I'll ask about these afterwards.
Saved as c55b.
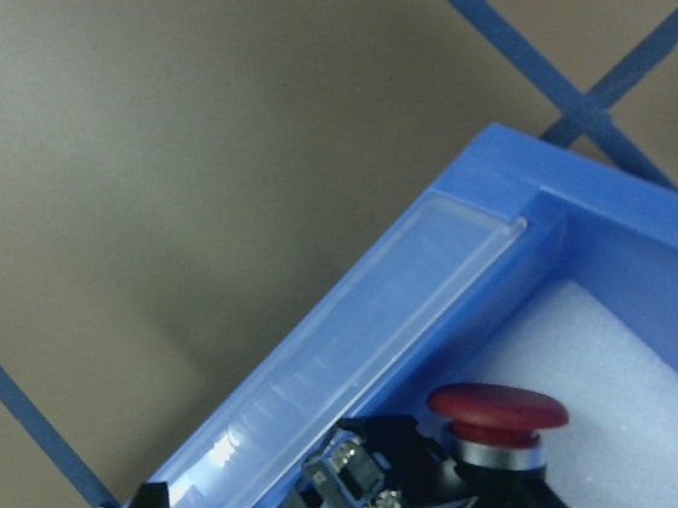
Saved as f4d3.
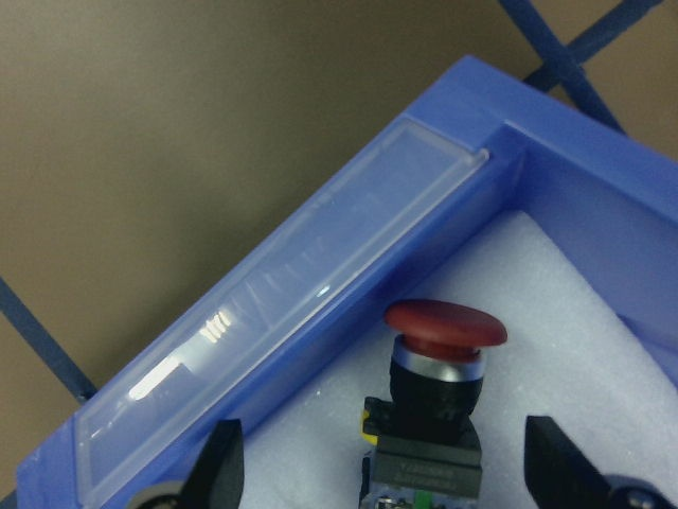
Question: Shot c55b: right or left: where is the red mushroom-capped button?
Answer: right

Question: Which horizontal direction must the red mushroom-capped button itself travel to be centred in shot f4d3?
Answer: left

